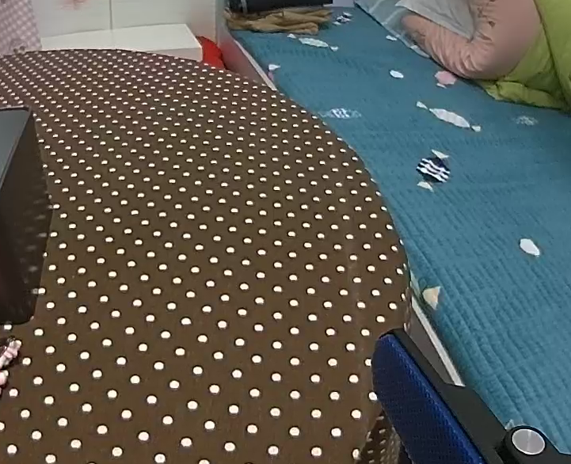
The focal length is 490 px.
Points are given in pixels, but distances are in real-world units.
Query: How far is pixel <78, 135> located from pixel <65, 20>?
Result: 57.4 inches.
Query: How far is pixel <177, 314> located from pixel <537, 80>?
Result: 54.4 inches.
Query: Work out whether pixel <60, 97> or pixel <537, 80> is the more distant one.
Result: Pixel <537, 80>.
